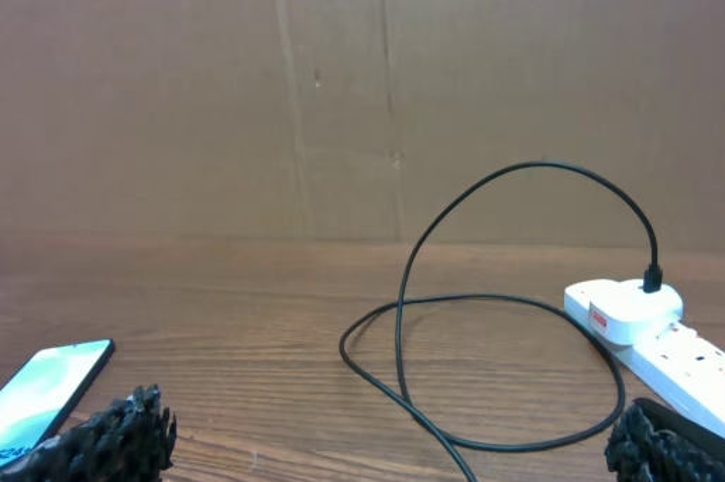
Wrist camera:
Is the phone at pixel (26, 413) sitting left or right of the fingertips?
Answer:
Left
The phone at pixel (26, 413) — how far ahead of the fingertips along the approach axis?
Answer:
215 millimetres
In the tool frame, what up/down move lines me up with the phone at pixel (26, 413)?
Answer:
Down 209 millimetres
